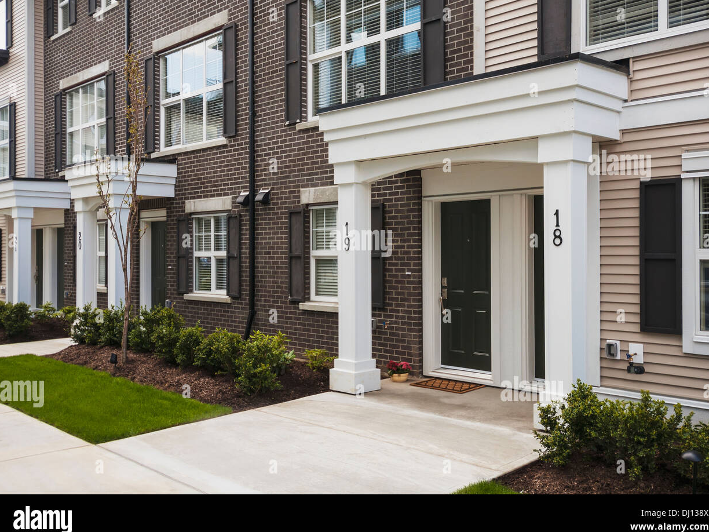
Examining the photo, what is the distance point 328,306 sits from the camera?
1023cm

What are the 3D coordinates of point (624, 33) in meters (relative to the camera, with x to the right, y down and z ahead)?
(2.88, -2.47, 6.78)

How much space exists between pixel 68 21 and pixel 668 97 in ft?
52.4

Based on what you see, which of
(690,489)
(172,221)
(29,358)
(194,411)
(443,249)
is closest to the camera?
(690,489)

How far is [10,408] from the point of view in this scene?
7818mm

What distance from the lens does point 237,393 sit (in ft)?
27.0

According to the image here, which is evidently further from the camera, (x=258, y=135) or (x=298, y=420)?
(x=258, y=135)

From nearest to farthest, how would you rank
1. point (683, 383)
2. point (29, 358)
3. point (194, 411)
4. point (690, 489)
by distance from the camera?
point (690, 489), point (683, 383), point (194, 411), point (29, 358)

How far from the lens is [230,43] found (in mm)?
11938

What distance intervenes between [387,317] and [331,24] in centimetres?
487

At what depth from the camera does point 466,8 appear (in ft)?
27.2

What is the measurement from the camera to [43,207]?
51.6 feet

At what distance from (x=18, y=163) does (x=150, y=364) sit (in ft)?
37.8

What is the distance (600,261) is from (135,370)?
6744 millimetres

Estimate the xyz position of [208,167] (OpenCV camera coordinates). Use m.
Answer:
(-2.86, -1.94, 12.56)

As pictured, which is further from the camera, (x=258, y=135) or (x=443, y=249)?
(x=258, y=135)

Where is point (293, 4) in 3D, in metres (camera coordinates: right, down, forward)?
(-1.02, -4.37, 10.69)

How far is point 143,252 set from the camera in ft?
47.3

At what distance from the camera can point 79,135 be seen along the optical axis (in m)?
16.5

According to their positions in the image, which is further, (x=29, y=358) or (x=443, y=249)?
(x=29, y=358)

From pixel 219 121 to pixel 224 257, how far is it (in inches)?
104

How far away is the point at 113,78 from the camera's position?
48.9 ft
